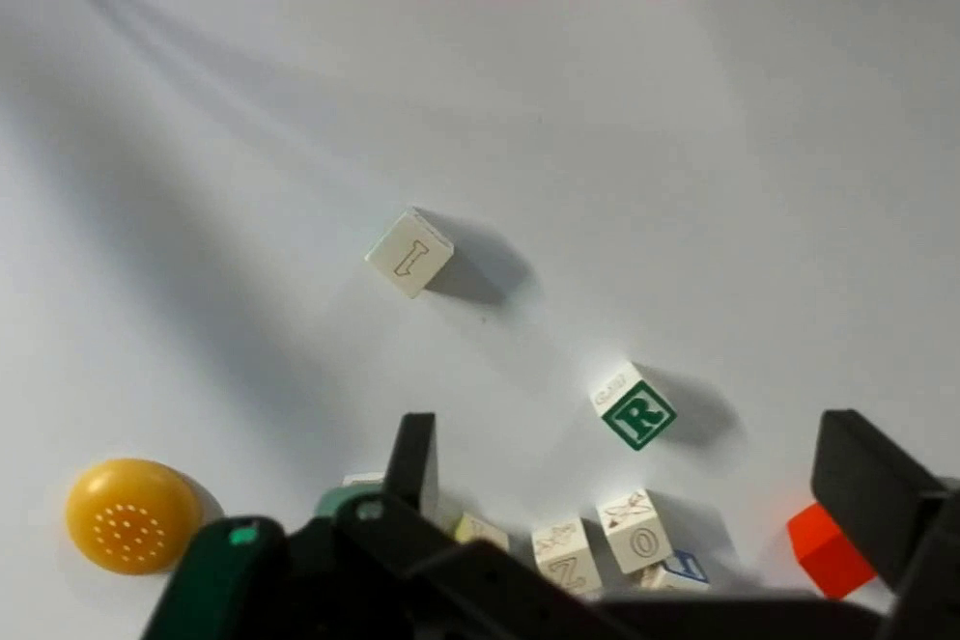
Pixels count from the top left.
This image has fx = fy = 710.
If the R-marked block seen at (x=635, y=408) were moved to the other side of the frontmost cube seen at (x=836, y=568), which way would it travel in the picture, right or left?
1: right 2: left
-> 1
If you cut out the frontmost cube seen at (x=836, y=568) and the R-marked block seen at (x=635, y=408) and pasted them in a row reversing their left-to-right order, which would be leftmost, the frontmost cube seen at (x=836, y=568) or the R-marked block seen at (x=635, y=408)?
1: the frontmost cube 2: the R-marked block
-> 1
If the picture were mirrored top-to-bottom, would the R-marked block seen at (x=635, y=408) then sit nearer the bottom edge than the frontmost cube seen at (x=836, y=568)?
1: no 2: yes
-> 2
